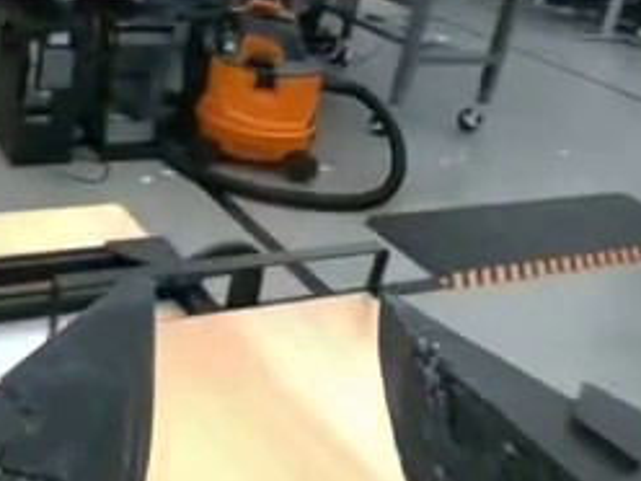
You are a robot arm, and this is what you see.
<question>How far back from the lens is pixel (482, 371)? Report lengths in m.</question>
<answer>0.08 m</answer>
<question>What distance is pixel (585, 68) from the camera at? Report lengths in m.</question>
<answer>5.44 m</answer>
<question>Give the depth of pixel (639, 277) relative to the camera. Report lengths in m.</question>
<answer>3.07 m</answer>
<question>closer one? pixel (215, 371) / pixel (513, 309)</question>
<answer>pixel (215, 371)</answer>
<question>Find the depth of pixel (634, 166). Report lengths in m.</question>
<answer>4.07 m</answer>
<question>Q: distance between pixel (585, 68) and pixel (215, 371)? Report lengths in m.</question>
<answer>5.42 m</answer>
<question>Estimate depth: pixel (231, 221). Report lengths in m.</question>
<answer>2.72 m</answer>
